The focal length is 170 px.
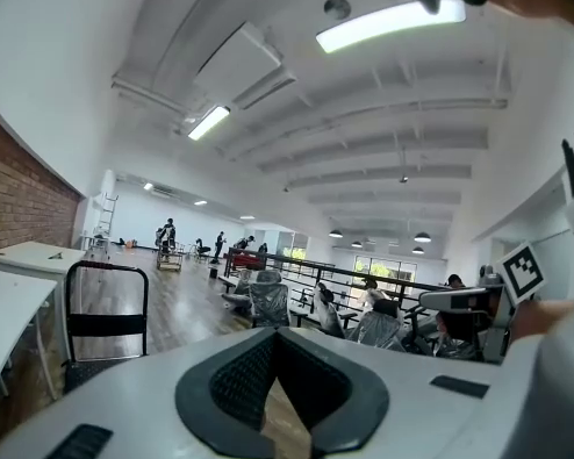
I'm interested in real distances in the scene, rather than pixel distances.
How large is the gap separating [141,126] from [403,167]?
597.7 centimetres

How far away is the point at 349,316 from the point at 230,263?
350.5 cm

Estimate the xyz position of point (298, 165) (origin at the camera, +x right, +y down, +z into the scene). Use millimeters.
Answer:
(302, -1681, 4537)

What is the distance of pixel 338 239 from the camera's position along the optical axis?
19.815ft

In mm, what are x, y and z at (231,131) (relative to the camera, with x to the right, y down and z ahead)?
(-1144, -2123, 3450)

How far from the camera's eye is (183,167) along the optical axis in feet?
11.885

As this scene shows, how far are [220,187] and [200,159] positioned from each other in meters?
0.870

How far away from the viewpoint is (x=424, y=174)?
12.510 ft

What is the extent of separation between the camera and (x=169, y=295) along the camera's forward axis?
2487 mm

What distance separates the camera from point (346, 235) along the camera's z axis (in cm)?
605.5

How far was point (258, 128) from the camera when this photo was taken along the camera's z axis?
3.303m

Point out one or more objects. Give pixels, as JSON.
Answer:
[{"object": "cart handle", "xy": [107, 299]}]

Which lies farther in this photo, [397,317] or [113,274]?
[113,274]

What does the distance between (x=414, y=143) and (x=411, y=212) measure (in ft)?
10.101

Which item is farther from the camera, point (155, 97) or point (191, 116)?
point (191, 116)

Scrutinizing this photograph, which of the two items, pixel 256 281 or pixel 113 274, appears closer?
pixel 256 281

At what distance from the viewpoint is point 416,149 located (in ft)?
9.954

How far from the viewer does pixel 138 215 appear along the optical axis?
4.412m
